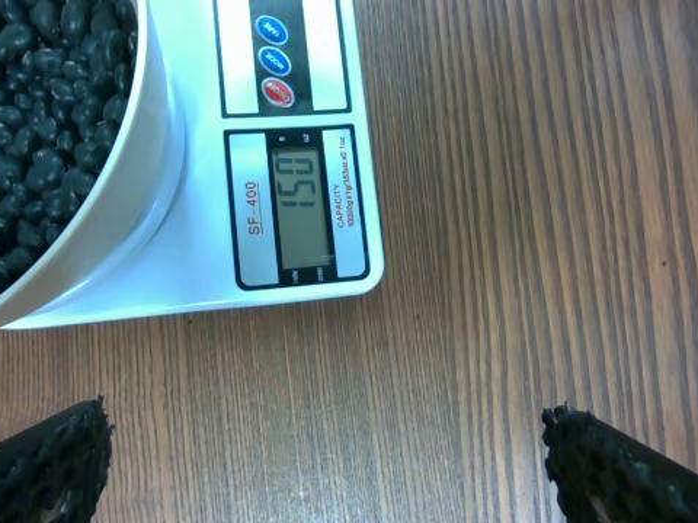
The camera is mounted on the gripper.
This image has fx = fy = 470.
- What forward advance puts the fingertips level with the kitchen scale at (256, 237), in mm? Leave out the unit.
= 110
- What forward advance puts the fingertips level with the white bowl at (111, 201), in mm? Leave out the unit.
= 46
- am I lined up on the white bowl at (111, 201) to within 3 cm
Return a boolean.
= false
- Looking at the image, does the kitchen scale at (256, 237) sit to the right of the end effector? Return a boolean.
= false
